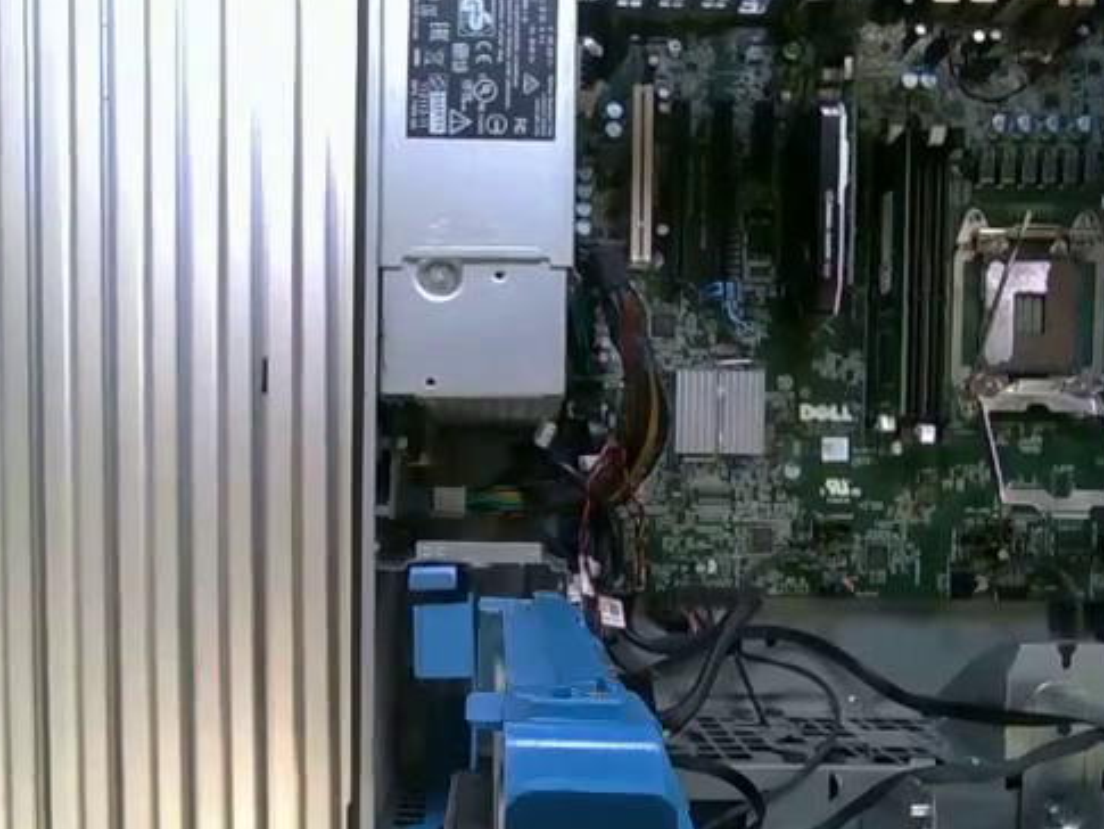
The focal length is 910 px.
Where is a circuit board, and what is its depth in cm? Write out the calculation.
Position in the image: (857, 474)
Opposite edges: (893, 26), (893, 595)
Apparent size = 595 − 26 = 569 px
Physical size ≈ 28.0 cm
Depth = focal length × physical size / apparent size = 910 × 28.0 / 569 = 44.8 cm
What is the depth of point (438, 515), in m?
0.363
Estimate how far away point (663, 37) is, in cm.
43.8
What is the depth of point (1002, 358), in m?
0.447
